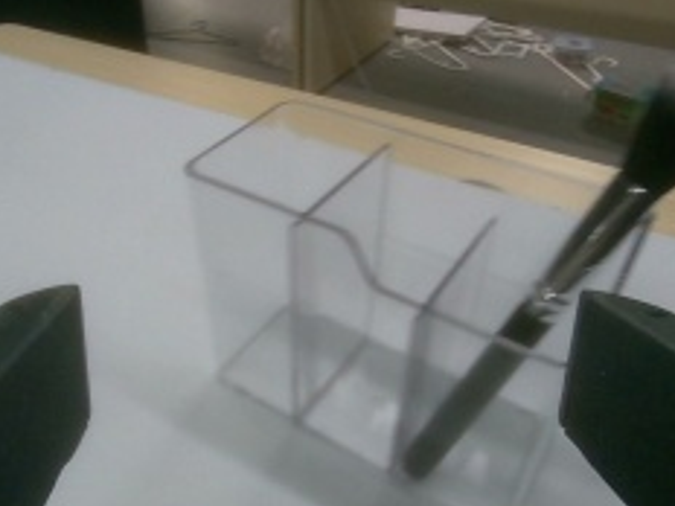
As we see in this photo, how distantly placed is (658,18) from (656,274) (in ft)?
4.34

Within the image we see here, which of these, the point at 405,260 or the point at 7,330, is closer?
the point at 7,330

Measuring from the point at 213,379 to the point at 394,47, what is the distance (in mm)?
2160

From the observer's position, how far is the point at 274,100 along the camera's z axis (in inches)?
20.16

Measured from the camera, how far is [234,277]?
0.709ft

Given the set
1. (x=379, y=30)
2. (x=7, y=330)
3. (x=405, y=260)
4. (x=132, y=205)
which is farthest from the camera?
(x=379, y=30)

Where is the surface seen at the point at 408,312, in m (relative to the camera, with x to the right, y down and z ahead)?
(0.019, 0.017, 0.180)

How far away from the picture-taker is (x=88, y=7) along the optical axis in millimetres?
1383

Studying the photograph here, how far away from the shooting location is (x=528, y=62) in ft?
7.24

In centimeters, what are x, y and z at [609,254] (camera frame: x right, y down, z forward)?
(7.6, 0.1, 18.9)

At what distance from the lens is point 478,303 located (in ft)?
0.73

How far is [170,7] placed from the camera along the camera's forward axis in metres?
2.54

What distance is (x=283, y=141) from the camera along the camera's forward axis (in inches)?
9.25

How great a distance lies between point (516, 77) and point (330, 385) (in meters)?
2.06

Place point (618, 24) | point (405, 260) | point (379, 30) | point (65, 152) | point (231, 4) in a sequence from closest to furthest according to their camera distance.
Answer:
point (405, 260), point (65, 152), point (618, 24), point (379, 30), point (231, 4)

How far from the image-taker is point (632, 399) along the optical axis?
9.0 centimetres

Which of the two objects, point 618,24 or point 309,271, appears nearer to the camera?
point 309,271

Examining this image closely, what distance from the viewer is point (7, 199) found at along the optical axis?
1.175ft

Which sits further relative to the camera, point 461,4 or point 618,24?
point 461,4

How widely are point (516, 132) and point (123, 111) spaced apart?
1.55 m

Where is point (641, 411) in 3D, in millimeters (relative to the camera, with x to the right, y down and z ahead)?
(40, 21, 88)

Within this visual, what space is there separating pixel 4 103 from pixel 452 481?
42.3 centimetres

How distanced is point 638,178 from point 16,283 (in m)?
0.27
